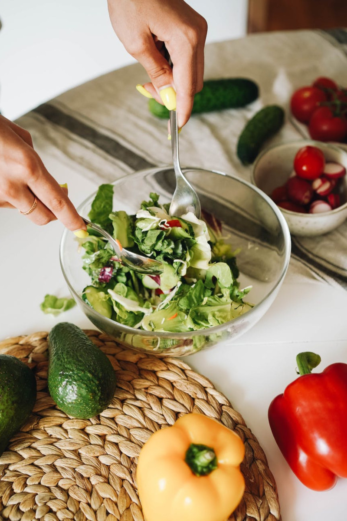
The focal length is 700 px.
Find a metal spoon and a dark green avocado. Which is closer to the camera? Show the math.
Metal spoon: at (182, 185), depth ≈ 73.7 cm
Dark green avocado: at (78, 373), depth ≈ 64.8 cm
Comparison: 64.8 < 73.7
Closer to the camera: dark green avocado
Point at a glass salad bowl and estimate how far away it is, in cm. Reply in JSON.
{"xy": [237, 231], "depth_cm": 82.7}
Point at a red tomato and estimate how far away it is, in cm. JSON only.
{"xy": [306, 102], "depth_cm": 94.2}
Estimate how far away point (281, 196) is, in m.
0.842
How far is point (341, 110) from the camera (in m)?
0.940
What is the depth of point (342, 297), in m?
0.770
